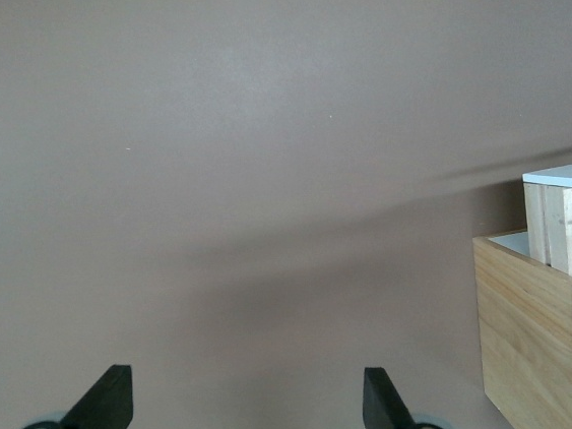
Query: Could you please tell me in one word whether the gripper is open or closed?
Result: Open
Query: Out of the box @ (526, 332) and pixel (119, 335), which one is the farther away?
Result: Pixel (119, 335).
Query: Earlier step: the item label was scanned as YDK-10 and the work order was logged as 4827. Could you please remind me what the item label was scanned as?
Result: The item label was scanned as YDK-10.
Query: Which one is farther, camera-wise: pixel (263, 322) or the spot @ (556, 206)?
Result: Pixel (263, 322).
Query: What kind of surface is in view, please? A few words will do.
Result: A plain, greyish-brown surface
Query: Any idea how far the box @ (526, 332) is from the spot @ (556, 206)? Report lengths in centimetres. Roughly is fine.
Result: 17 cm.
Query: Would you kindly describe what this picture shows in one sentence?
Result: Two dark gripper fingers are at the bottom edge in front of a plain greyish-brown surface, with a light wooden box-like object partly in view at the right.
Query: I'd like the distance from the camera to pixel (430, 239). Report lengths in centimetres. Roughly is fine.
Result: 58 cm.
